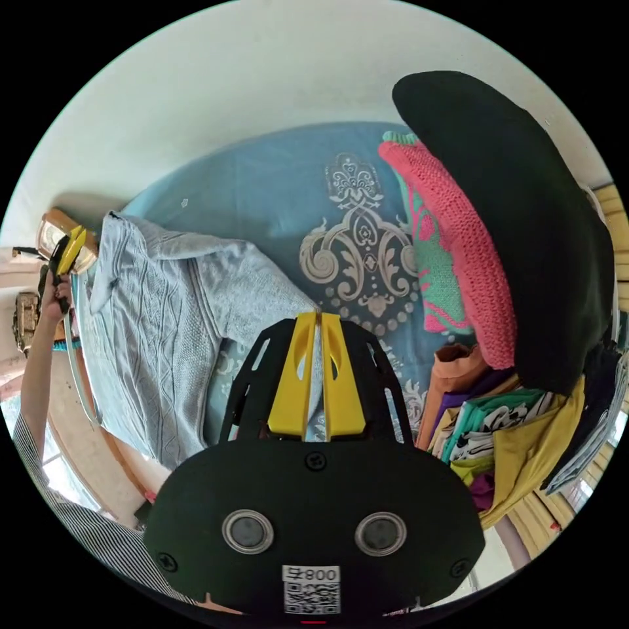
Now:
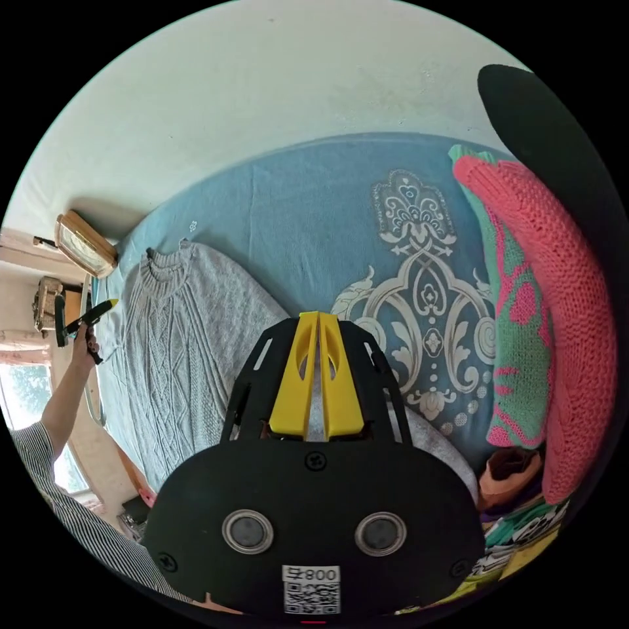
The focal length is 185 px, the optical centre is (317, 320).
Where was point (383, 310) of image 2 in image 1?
[334, 244]
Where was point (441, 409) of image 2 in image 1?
[385, 309]
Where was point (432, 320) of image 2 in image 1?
[368, 248]
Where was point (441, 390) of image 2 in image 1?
[382, 295]
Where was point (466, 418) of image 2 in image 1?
[405, 316]
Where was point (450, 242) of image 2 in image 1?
[378, 198]
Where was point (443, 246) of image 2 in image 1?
[373, 201]
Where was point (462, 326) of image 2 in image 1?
[391, 251]
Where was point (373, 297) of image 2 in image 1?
[327, 236]
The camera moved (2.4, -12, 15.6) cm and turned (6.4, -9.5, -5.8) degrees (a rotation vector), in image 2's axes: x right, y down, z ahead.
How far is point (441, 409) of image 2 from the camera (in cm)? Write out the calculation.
In image 1: (385, 309)
Lens distortion: too large to triangulate
Depth by eye ≈ 27.1 cm
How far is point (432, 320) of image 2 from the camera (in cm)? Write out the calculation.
In image 1: (368, 248)
Lens distortion: too large to triangulate
Depth by eye ≈ 28.7 cm
